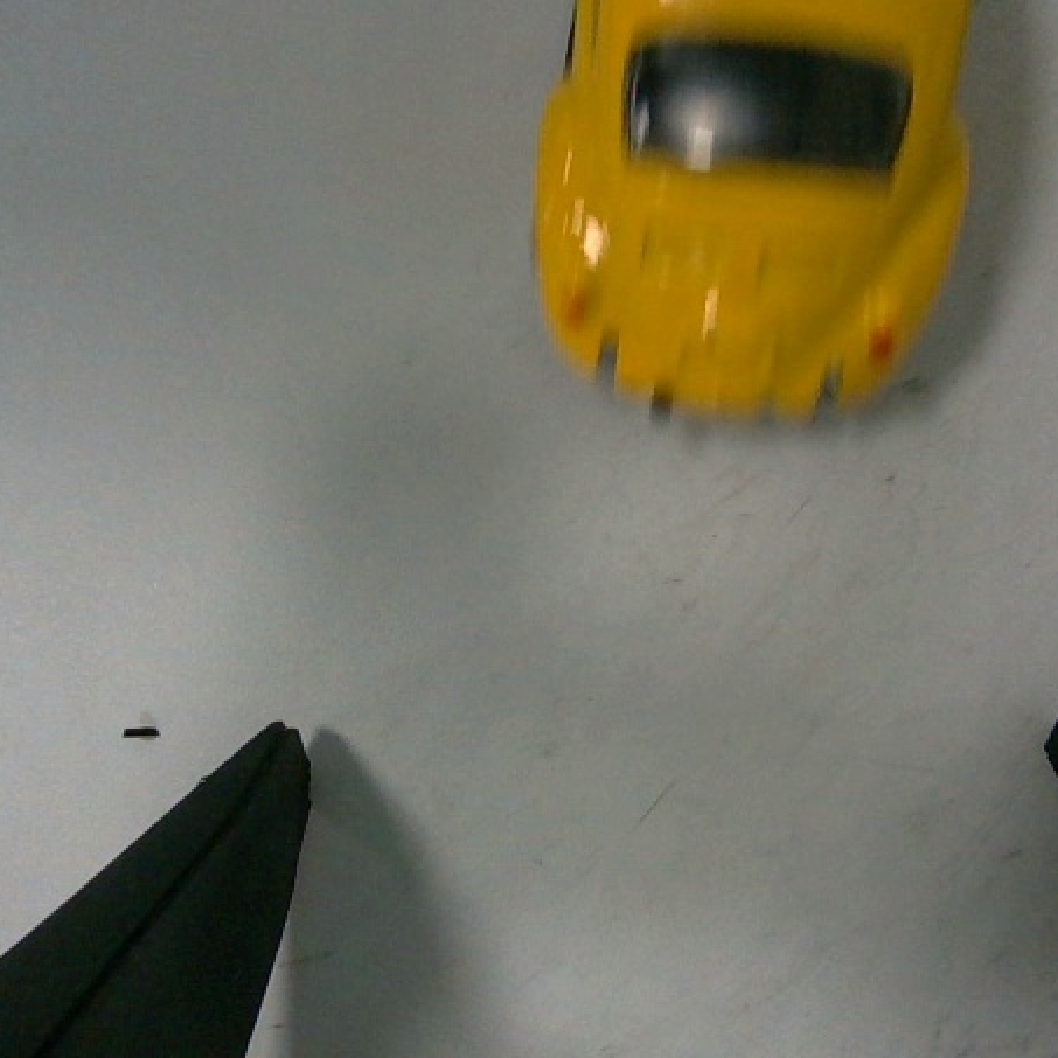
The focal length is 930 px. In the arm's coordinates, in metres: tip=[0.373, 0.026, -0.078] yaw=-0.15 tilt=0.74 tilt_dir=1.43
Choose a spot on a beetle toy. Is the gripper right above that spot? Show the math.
Beetle toy: pixel (757, 178)
Where the gripper would land: (636, 735)
Gap right in the image ≈ 0.009 m
Gap up in the image ≈ 0.051 m
Image right, in the arm's axes = (cos(yaw), sin(yaw)) = (cos(-0.15), sin(-0.15)) = (0.989, -0.149)
Image up, in the arm's axes = (-sin(yaw), cos(yaw)) = (0.149, 0.989)
Move = gap right · image right + gap up · image up = 0.009 · (0.989, -0.149) + 0.051 · (0.149, 0.989) = (0.016, 0.049) m
Target = tip + move = (0.373, 0.026) + (0.016, 0.049) = (0.389, 0.075) m
Length of the move = √(0.016² + 0.049²) = 0.052 m
Lined up (within 0.02 m)? 0.052 ≥ 0.02, so no
